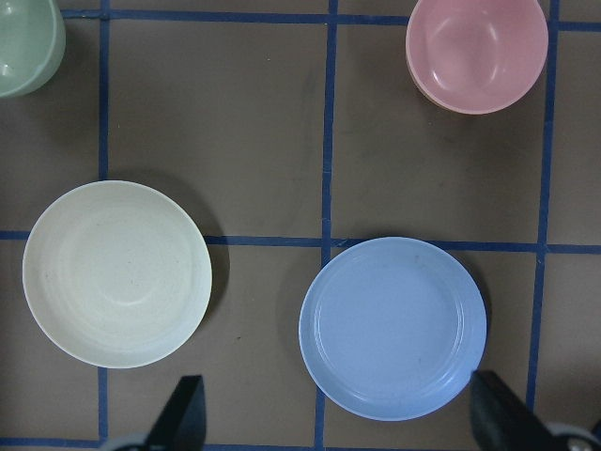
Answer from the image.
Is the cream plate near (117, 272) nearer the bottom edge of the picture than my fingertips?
no
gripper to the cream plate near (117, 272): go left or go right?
left
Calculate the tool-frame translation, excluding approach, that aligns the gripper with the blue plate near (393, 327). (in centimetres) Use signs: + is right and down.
[+8.9, +8.7]
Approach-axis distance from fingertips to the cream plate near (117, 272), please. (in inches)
12.7
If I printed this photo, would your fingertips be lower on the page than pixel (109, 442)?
no
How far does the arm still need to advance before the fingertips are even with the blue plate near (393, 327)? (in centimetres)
32.2
